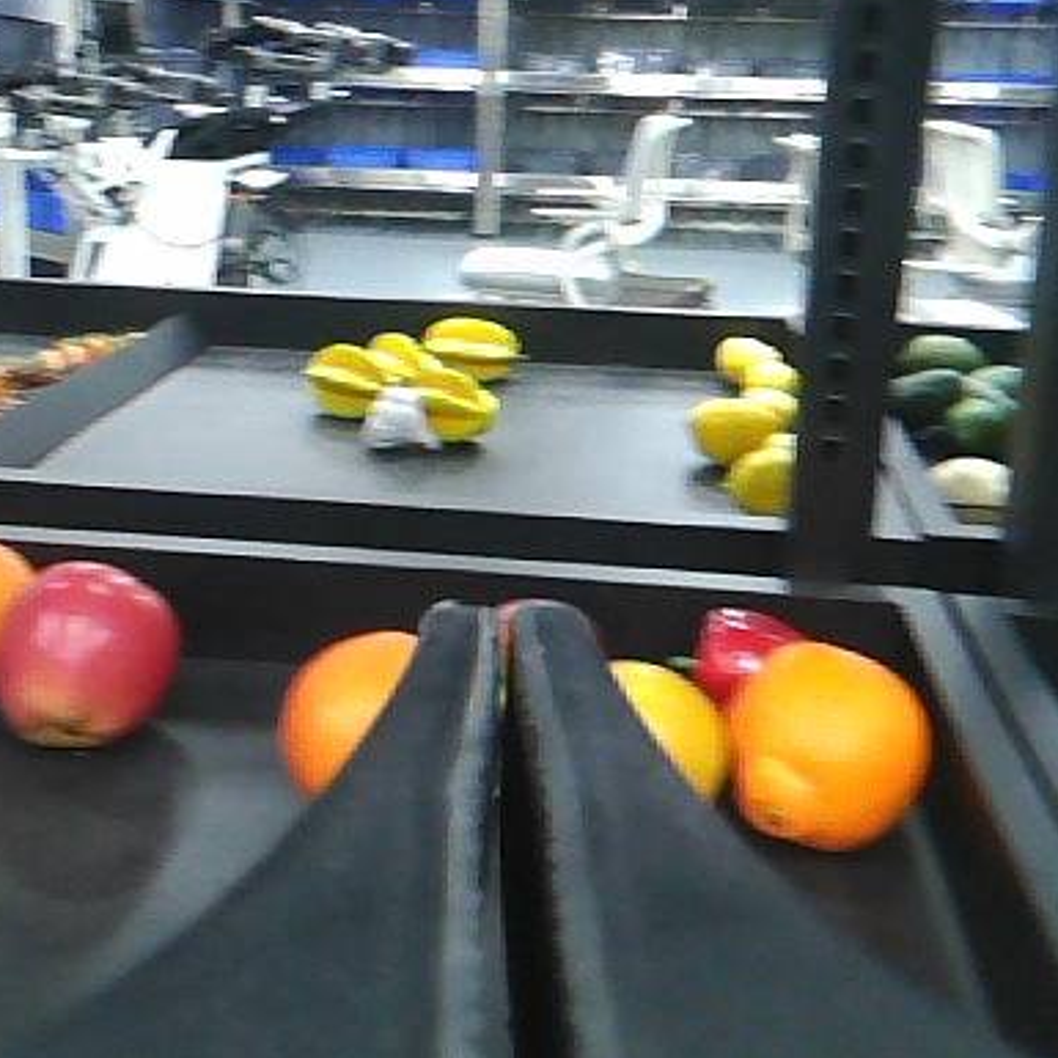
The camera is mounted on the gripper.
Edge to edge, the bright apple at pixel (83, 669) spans 8.9 centimetres.
